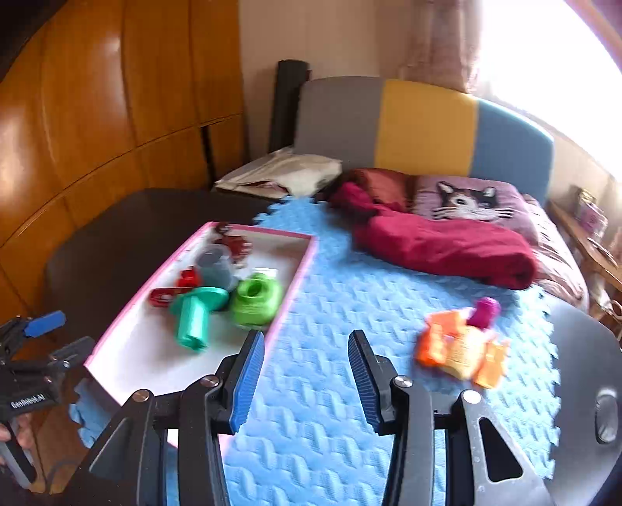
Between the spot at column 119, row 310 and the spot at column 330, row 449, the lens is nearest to the spot at column 330, row 449.
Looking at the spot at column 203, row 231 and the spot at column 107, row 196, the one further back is the spot at column 107, row 196.
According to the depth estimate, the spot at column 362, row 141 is 82.2cm from the camera.
